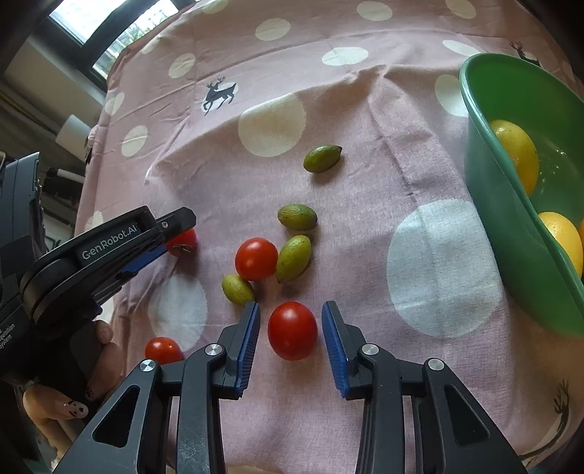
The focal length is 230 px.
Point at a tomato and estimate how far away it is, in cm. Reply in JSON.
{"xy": [292, 331], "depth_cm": 10.6}
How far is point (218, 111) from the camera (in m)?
0.262
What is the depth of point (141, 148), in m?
0.315
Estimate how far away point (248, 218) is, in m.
0.179
